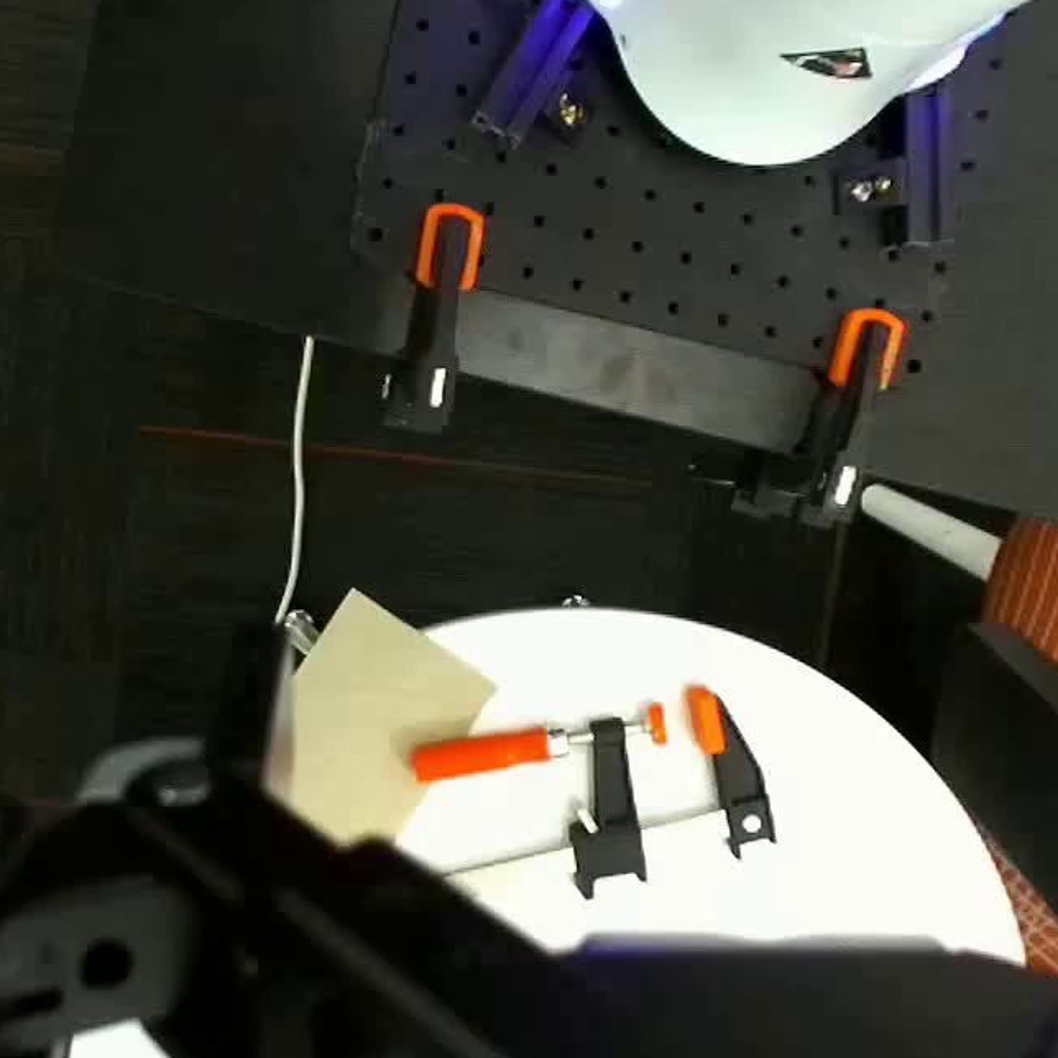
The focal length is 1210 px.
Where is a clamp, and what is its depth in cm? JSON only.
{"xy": [452, 224], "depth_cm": 57.9}
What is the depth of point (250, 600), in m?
1.43
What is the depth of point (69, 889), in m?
0.11
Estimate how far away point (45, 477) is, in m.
1.40
